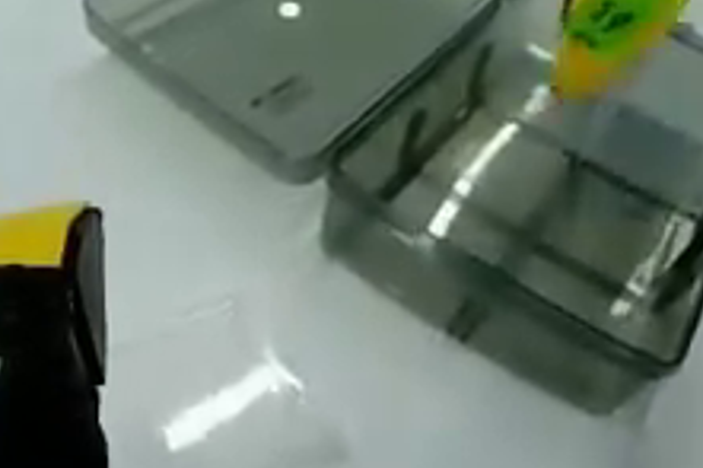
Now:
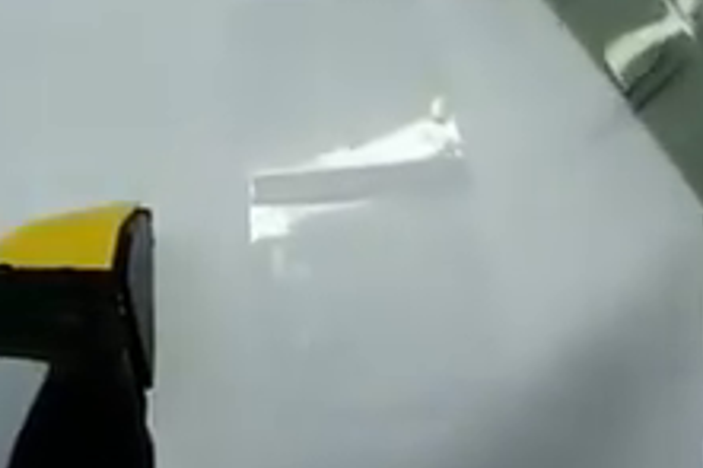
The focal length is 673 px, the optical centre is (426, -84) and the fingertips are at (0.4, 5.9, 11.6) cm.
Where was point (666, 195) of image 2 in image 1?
[512, 400]
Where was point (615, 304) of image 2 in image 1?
out of view
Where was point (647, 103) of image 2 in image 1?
[470, 332]
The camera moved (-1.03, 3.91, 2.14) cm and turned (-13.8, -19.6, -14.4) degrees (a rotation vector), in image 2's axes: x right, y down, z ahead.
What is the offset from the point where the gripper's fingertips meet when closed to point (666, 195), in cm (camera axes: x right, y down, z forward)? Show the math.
Match in image 1: (512, 400)
Lens distortion: too large to triangulate
Depth ≈ 15.8 cm
Right of the camera ≈ 6.3 cm
Down from the camera ≈ 7.3 cm
Offset = (right, down, depth) - fingertips = (6.3, 7.3, 15.8) - (0.4, 5.9, 11.6) = (5.9, 1.4, 4.2) cm
Would closing now pinch that exact spot? no
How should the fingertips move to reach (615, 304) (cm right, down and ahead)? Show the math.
Match in image 1: out of view, so can't triangulate
Depth ≈ 13.6 cm
Right of the camera ≈ 4.5 cm
Down from the camera ≈ 9.2 cm
Offset = (right, down, depth) - fingertips = (4.5, 9.2, 13.6) - (0.4, 5.9, 11.6) = (4.1, 3.3, 2.0) cm
Would closing now pinch that exact spot? no
